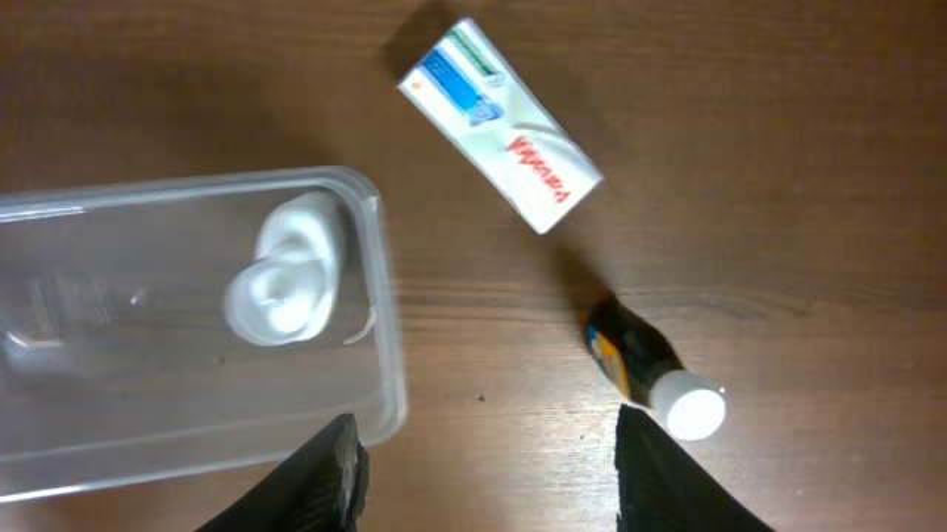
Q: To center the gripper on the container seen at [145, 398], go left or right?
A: left
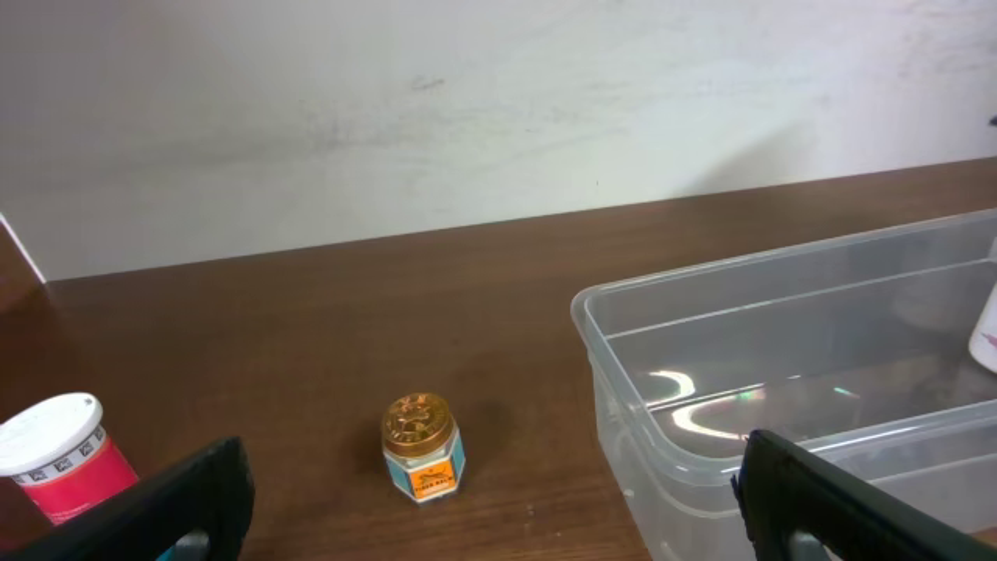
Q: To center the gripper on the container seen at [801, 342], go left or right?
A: right
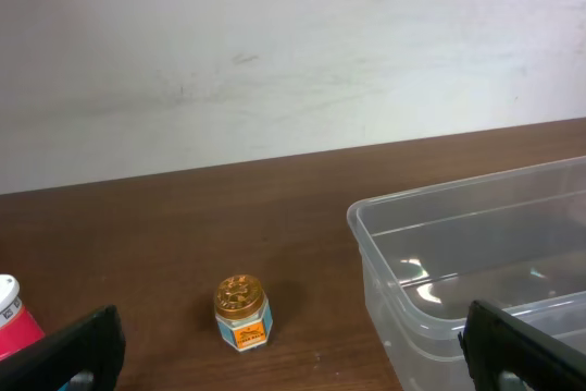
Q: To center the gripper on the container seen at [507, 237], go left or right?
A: right
